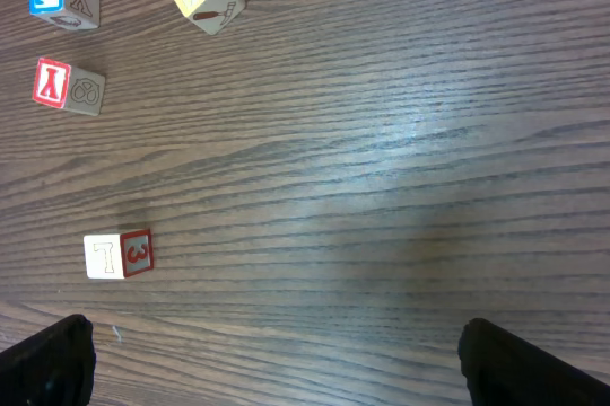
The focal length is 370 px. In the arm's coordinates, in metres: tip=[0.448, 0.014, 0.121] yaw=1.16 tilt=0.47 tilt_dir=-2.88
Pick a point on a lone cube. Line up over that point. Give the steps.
Lone cube: pixel (118, 255)
Going straight down, the gripper lands at: (351, 247)
Error right in the picture ≈ -0.145 m
Error up in the picture ≈ -0.010 m
Picture right, in the arm's axes = (cos(yaw), sin(yaw)) = (cos(1.16), sin(1.16)) = (0.399, 0.917)
Picture up, in the arm's axes = (-sin(yaw), cos(yaw)) = (-0.917, 0.399)
Move = error right × picture right + error up × picture up = -0.145 × (0.399, 0.917) + (-0.010) × (-0.917, 0.399) = (-0.049, -0.137) m
Goal = tip + move = (0.448, 0.014) + (-0.049, -0.137) = (0.399, -0.123) m
Length of the move = √((-0.049)² + (-0.137)²) = 0.145 m
Lined up already (within 0.02 m)? 0.145 ≥ 0.02, so no
